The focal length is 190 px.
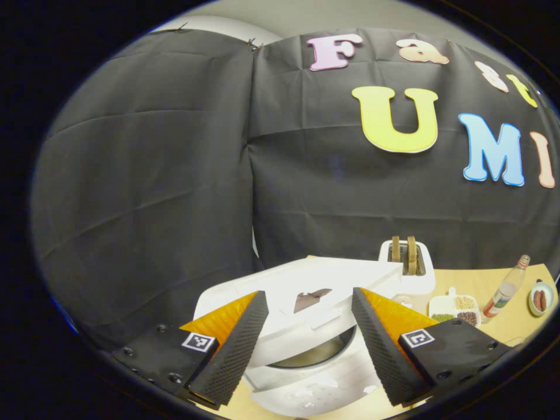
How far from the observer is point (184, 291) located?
71.4 centimetres

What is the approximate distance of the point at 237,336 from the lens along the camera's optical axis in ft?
0.269

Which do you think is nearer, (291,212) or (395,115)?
(395,115)

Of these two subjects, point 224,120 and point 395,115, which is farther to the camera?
point 224,120

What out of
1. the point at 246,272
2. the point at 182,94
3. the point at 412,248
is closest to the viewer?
the point at 412,248

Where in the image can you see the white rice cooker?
[315,382]

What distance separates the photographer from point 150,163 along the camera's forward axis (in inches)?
22.49

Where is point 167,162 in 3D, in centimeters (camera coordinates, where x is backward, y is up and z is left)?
(-62.9, 21.3, 45.6)

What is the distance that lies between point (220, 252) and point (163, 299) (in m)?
0.400

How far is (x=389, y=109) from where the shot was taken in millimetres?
533

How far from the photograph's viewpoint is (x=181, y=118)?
2.036 feet

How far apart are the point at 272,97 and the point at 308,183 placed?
54.8 centimetres

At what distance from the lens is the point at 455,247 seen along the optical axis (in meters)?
0.494

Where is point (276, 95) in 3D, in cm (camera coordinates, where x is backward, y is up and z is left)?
(-77.6, 64.8, 4.2)

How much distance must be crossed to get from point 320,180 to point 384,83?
57.9 cm

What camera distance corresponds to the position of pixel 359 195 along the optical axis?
0.685m

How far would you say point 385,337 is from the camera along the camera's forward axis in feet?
0.211

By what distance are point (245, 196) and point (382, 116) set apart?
2.464 ft
